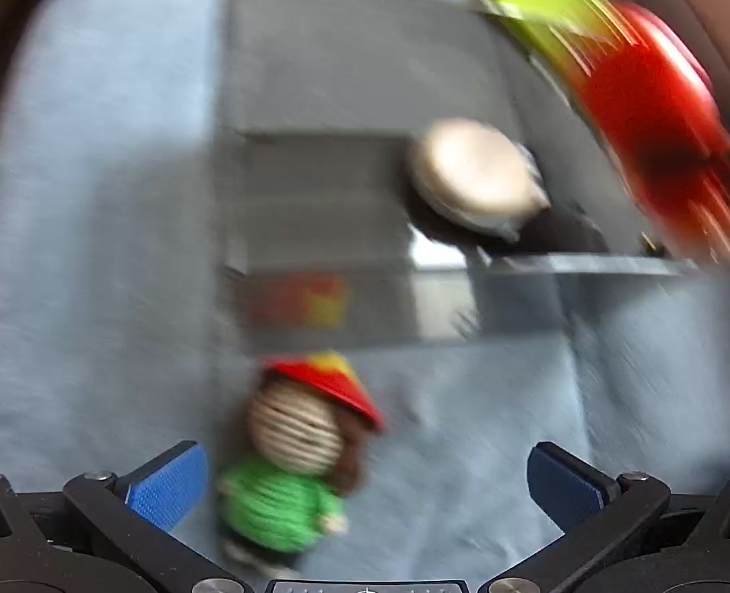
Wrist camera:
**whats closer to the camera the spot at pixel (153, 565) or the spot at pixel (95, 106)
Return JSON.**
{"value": "spot at pixel (153, 565)"}

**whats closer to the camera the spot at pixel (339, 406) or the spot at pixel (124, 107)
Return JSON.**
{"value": "spot at pixel (339, 406)"}

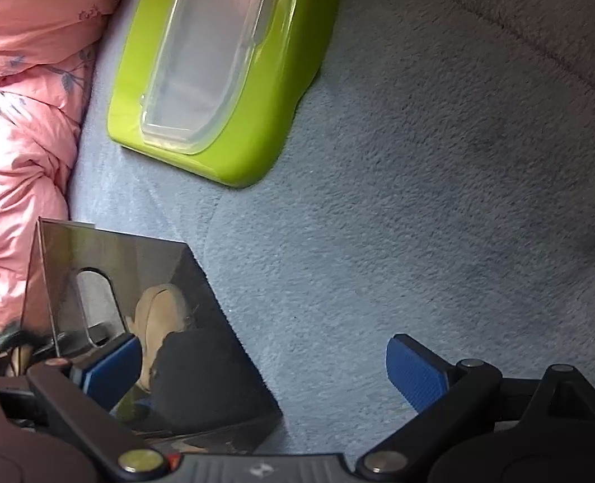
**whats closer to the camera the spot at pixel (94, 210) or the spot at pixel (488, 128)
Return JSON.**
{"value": "spot at pixel (488, 128)"}

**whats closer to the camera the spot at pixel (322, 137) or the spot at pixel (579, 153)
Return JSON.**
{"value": "spot at pixel (579, 153)"}

